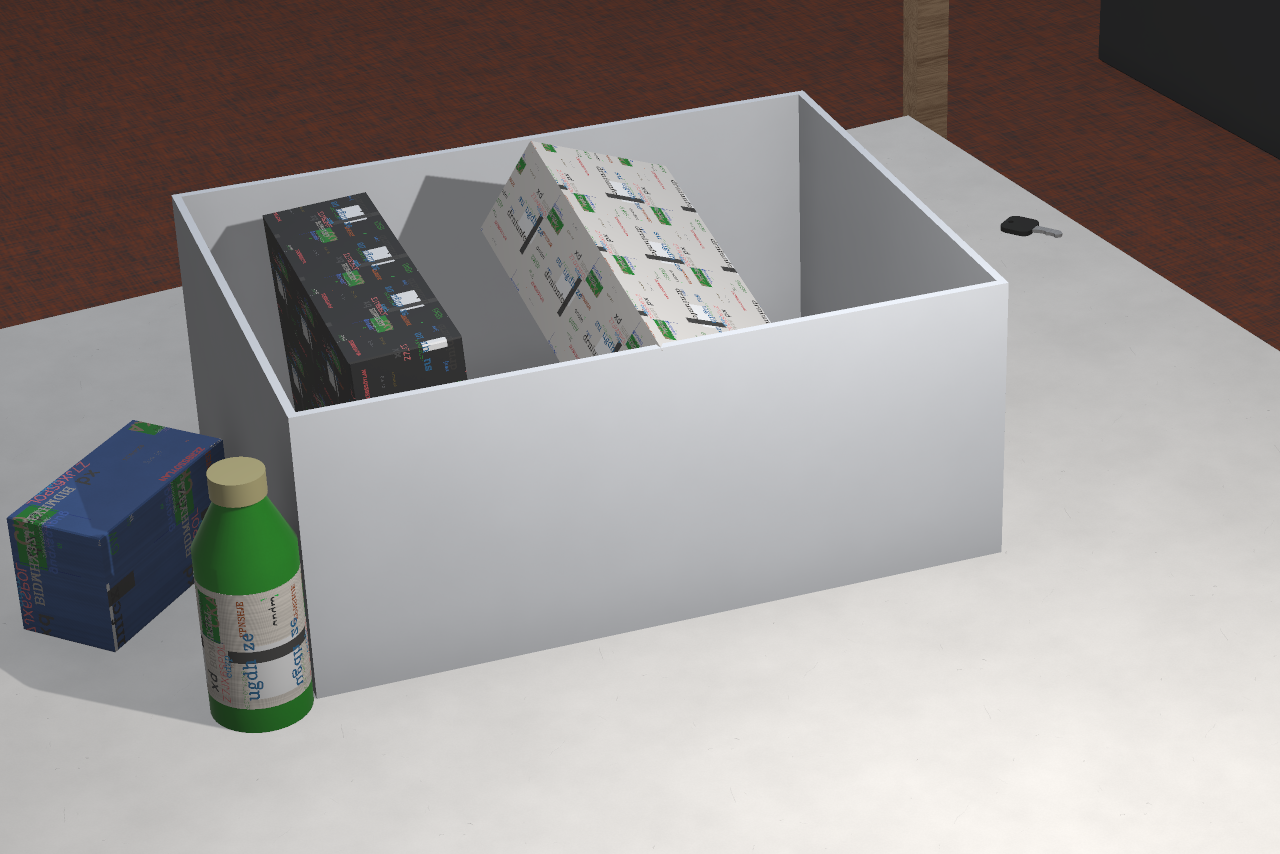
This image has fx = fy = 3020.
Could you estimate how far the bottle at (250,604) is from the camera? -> 1.54 metres
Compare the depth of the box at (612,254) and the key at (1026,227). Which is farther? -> The key
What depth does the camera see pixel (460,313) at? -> 1.87 metres
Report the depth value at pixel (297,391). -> 1.80 metres
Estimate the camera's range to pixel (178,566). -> 1.70 metres
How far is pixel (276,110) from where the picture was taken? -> 4.17 metres
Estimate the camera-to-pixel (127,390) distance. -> 1.93 metres
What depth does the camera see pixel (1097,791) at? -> 1.51 metres
